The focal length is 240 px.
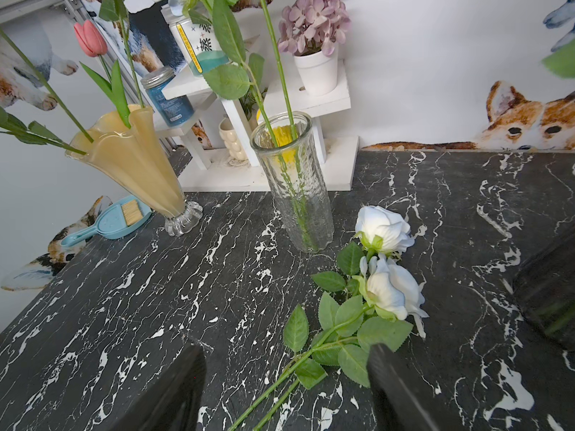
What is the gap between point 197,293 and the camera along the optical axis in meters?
0.422

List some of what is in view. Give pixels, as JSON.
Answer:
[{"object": "clear ribbed vase", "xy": [296, 194]}]

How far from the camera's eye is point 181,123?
496 millimetres

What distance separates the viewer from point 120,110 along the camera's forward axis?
44.4cm

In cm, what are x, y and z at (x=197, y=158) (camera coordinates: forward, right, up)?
(63.5, -23.6, 13.8)

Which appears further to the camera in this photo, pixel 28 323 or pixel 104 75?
pixel 104 75

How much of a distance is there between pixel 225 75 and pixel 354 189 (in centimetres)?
29.6

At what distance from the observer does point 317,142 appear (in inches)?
19.19

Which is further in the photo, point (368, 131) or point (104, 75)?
point (104, 75)

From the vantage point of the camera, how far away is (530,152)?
40.5 cm

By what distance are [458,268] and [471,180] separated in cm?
16.4

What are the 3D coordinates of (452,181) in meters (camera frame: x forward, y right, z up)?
(0.413, 0.282, 0.053)

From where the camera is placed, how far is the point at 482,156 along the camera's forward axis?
16.82 inches

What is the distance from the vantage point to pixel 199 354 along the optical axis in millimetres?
86

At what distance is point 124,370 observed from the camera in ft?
1.215

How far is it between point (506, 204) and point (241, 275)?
0.426m

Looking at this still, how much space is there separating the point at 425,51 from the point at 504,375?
0.433 metres

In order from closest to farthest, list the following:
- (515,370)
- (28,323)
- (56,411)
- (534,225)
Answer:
(515,370)
(534,225)
(56,411)
(28,323)
